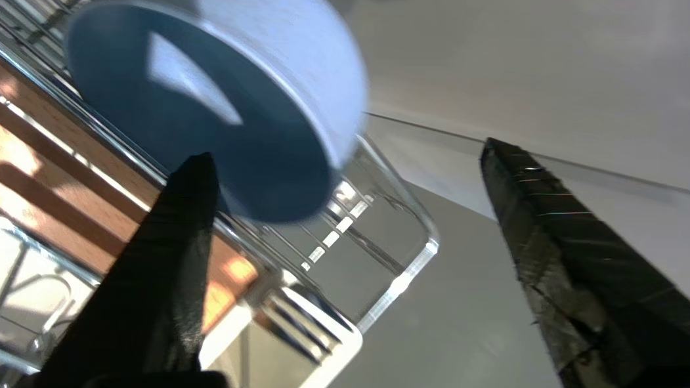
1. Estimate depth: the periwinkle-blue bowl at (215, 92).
6.9 in.
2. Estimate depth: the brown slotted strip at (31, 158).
5.8 in.
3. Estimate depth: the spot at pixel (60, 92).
5.8 in.
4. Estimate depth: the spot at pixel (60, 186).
6.0 in.
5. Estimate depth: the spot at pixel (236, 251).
7.2 in.
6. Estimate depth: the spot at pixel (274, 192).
6.8 in.
